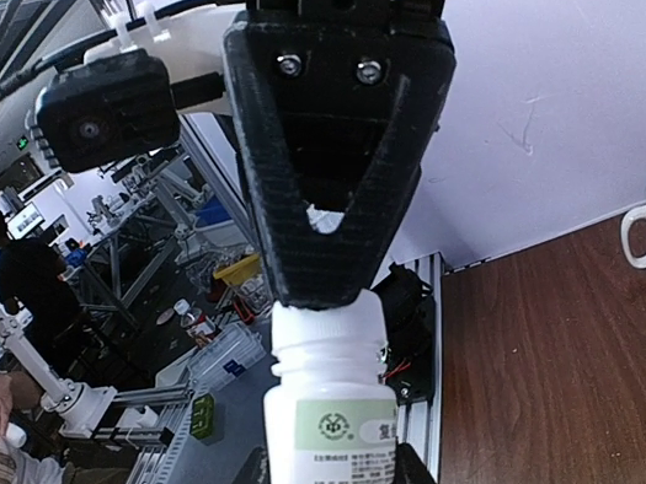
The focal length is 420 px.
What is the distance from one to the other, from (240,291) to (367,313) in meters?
0.927

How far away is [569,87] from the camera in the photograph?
1.756ft

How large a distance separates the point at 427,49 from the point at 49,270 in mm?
3175

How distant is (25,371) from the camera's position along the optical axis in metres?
0.768

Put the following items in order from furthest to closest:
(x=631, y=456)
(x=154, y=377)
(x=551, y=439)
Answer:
(x=154, y=377), (x=551, y=439), (x=631, y=456)

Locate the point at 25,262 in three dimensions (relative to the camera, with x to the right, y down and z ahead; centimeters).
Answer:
(-204.9, 14.3, 236.9)

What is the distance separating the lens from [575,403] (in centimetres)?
37.9

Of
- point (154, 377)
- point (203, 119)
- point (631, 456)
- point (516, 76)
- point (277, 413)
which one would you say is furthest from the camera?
point (154, 377)

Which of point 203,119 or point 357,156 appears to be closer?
point 357,156

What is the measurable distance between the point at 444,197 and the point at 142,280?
372.2 cm

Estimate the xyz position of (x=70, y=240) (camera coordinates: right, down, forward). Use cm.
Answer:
(-225.9, -1.3, 327.6)

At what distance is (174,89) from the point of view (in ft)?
0.432

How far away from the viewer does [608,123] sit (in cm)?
54.3

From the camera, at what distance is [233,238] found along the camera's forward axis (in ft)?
3.367

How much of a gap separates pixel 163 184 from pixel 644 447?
137.4 centimetres

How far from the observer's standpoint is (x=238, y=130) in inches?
3.92

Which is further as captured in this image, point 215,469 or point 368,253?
point 215,469

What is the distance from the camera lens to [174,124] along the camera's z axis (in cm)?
13.6

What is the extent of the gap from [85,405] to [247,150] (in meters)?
0.988

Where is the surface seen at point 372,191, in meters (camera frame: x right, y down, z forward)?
(0.011, -0.011, 0.093)

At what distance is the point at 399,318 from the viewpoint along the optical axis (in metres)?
0.507

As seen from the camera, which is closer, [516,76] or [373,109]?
[373,109]

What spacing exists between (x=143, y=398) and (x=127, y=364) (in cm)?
226.3
